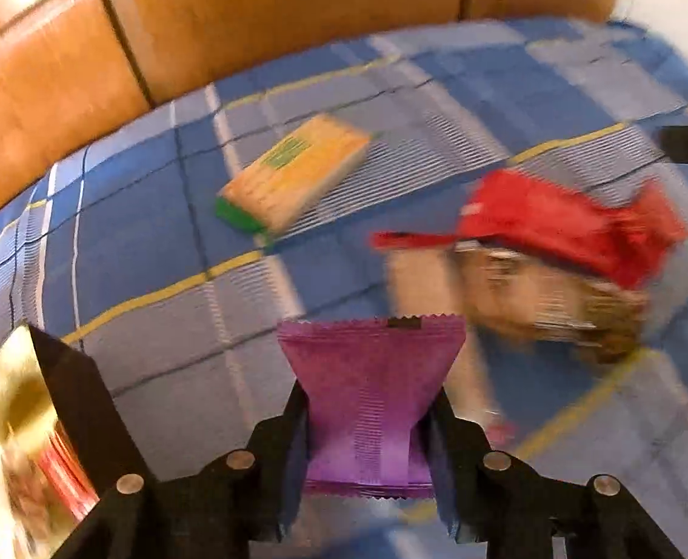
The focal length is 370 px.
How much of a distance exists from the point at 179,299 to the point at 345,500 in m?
0.134

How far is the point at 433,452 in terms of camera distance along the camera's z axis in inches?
3.44

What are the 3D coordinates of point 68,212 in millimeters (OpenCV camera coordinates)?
(-224, -56, 238)

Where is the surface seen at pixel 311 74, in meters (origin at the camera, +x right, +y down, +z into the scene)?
(-0.032, -0.186, 0.301)

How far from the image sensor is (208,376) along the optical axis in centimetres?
17.0

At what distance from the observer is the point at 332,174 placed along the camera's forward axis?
21.8cm

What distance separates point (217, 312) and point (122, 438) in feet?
0.272

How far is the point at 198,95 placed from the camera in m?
0.299

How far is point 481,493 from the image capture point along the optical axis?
65mm

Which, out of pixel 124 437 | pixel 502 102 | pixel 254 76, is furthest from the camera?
pixel 254 76

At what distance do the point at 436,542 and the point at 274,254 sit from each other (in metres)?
0.166

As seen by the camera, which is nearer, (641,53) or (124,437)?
(124,437)

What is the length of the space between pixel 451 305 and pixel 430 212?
0.076m

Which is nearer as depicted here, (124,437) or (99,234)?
(124,437)

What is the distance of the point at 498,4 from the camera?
0.379 metres

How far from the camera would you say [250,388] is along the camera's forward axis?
16.6 centimetres

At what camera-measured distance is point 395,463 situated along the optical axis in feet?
0.307

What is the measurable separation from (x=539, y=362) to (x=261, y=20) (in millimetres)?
386

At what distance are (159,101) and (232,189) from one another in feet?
0.729

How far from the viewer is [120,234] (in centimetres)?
22.0

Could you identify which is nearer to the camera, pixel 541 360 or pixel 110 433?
pixel 110 433

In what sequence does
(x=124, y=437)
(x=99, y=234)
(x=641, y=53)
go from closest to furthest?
(x=124, y=437) < (x=99, y=234) < (x=641, y=53)

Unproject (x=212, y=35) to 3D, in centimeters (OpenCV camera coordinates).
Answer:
(-13.6, -24.5, 30.0)
